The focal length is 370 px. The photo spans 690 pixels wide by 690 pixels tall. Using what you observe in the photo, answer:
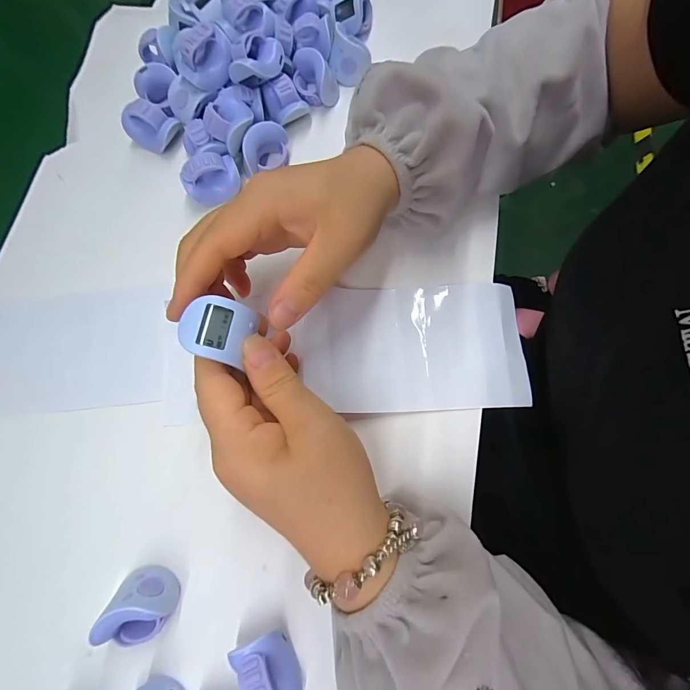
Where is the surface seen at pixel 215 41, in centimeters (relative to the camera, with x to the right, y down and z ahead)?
(-9.4, -22.0, 27.2)

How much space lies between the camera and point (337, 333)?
0.800 feet

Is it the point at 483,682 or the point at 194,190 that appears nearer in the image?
the point at 483,682

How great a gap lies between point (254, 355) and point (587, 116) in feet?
0.875

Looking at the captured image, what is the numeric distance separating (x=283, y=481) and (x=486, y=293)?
0.618ft

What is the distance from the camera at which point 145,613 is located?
0.195m

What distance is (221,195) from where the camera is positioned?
0.285 meters

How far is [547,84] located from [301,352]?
0.716 ft

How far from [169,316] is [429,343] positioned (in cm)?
16.0

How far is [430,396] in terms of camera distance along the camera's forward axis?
24.1 centimetres

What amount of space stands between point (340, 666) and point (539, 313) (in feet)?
0.999

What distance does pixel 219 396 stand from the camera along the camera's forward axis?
0.171 metres

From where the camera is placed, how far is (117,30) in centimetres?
36.3

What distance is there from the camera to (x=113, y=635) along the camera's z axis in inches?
7.89

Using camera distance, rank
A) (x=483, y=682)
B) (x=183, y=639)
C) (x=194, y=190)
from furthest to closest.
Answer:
1. (x=194, y=190)
2. (x=183, y=639)
3. (x=483, y=682)

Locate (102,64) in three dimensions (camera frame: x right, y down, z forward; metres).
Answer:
(-0.233, -0.270, 0.360)

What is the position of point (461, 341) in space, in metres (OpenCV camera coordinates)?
(0.079, -0.002, 0.254)

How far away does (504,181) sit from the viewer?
0.252 metres

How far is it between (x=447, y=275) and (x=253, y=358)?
15.6cm

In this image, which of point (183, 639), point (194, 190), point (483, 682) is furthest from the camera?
point (194, 190)

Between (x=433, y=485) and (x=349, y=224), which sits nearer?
(x=349, y=224)

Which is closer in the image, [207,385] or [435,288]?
[207,385]

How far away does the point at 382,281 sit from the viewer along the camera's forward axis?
0.872ft
